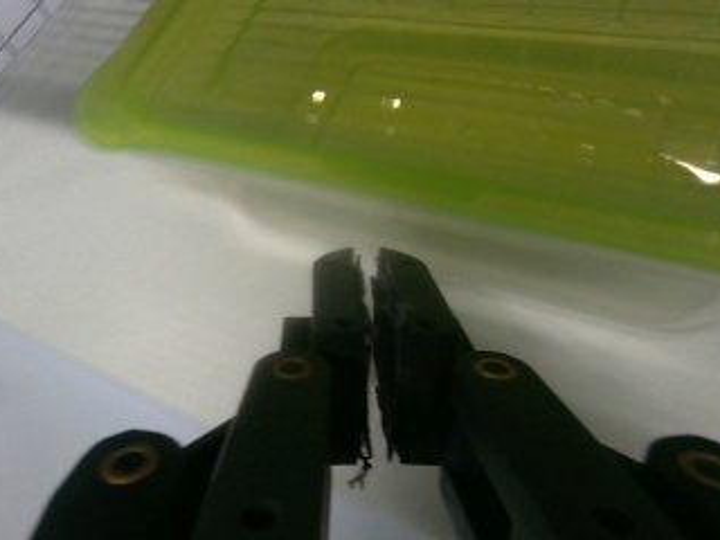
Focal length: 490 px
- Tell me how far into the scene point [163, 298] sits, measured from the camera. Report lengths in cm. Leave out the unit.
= 13.8
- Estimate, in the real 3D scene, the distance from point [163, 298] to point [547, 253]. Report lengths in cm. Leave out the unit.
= 10.2
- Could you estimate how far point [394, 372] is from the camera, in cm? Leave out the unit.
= 7.9
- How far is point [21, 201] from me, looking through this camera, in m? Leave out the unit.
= 0.165
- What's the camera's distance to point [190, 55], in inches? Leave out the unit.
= 7.4
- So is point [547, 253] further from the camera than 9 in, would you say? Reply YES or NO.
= NO
